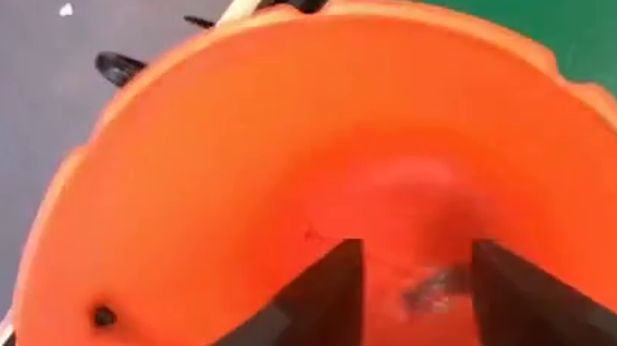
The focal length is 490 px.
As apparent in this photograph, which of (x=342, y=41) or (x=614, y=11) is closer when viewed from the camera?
(x=342, y=41)

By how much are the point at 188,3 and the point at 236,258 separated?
4.136 feet

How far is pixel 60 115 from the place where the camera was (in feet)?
4.839

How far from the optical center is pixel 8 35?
61.15 inches

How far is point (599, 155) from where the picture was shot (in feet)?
0.309

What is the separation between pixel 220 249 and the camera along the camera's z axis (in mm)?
179

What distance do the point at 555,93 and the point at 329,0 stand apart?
0.180 metres

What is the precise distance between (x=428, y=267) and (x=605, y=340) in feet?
0.321

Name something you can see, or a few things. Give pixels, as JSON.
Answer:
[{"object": "small silvery-wrapped candy", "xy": [432, 290]}]

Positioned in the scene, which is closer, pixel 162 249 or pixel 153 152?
pixel 153 152

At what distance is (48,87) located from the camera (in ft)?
4.900

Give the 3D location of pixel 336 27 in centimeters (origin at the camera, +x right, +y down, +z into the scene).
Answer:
(0.7, -3.3, 11.2)

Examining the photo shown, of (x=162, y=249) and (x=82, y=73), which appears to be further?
(x=82, y=73)

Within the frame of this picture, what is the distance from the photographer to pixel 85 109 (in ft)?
4.727

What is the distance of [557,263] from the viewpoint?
0.402 ft

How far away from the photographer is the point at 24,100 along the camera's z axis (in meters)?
1.525

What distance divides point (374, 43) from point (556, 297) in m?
0.070

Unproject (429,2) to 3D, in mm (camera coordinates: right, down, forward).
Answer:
(60, -85, 235)
